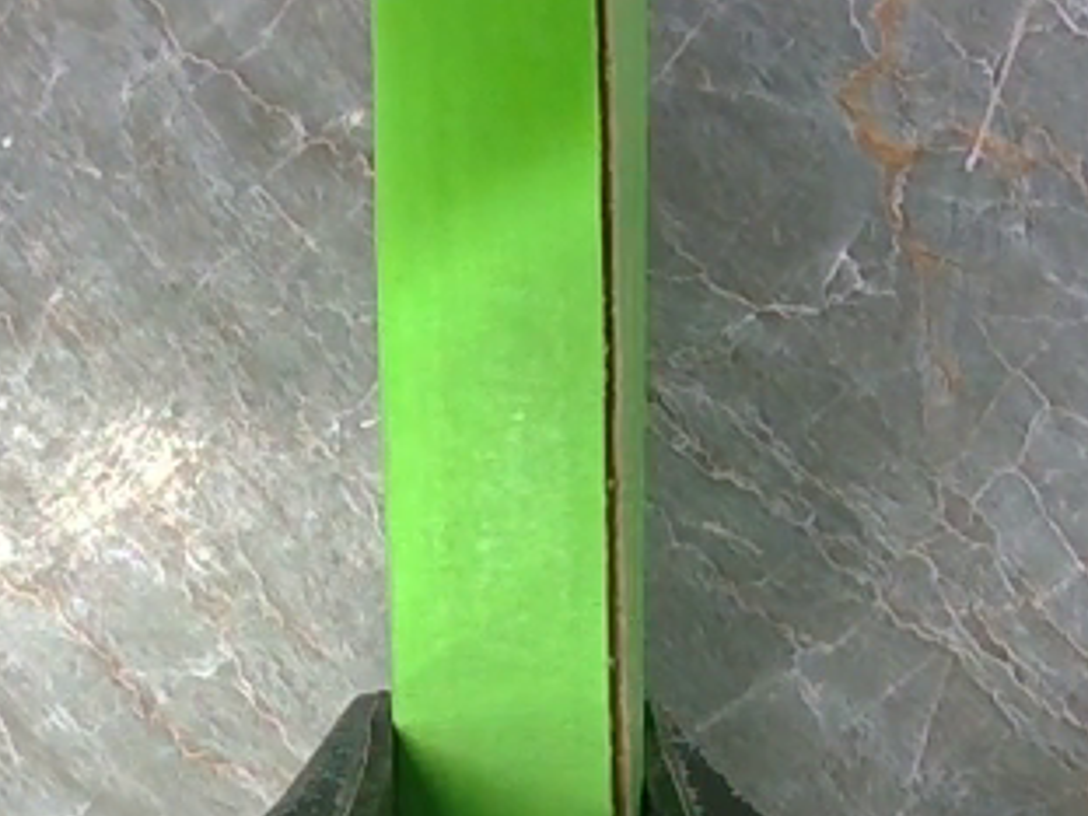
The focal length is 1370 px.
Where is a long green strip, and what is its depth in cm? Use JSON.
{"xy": [512, 229], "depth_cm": 12.4}
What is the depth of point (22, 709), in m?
0.21
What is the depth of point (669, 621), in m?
0.21
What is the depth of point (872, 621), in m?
0.20
